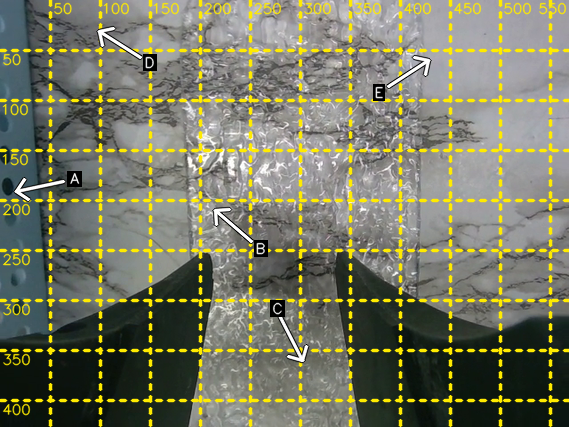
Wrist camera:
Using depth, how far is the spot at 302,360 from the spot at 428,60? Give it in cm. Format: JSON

{"answer_cm": 16.7}

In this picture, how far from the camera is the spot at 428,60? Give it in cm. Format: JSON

{"answer_cm": 16.8}

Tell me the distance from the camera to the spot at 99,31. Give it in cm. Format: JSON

{"answer_cm": 17.6}

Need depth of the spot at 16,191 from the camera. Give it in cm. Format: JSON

{"answer_cm": 16.8}

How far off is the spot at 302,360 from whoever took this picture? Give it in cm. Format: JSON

{"answer_cm": 18.9}

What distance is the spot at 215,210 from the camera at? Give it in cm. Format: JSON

{"answer_cm": 18.3}

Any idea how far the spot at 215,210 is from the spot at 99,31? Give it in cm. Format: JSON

{"answer_cm": 11.0}

